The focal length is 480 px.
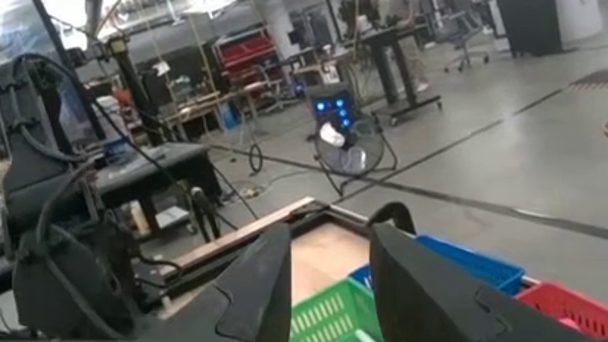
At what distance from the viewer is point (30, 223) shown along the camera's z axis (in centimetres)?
40.3

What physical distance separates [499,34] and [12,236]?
5.496 meters

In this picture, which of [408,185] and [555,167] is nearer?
[555,167]

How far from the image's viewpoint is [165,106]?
4746 millimetres

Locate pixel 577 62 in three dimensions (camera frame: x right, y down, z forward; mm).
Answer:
(2660, -1055, 4696)

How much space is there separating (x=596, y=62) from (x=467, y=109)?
1.288 meters

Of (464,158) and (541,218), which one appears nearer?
(541,218)

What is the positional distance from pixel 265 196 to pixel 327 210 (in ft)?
9.648

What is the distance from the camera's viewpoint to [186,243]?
128.24 inches

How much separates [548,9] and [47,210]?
544.9 centimetres

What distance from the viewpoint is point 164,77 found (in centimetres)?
471.7

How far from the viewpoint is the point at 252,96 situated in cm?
497.8

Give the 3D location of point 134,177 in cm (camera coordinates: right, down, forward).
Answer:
(-42.8, 1.7, 118.6)

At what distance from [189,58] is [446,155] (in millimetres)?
2735

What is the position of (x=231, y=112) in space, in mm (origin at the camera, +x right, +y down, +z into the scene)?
(-761, -610, 4963)

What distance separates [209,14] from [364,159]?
2355 mm

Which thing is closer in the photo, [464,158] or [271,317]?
[271,317]

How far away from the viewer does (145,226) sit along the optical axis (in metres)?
3.427

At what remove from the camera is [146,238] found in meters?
3.448

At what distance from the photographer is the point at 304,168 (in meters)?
4.175

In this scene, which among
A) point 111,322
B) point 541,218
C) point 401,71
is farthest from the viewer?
point 401,71

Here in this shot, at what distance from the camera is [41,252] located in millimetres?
365

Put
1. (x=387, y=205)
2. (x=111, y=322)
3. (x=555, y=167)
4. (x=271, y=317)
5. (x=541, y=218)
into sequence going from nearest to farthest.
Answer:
(x=271, y=317)
(x=111, y=322)
(x=387, y=205)
(x=541, y=218)
(x=555, y=167)
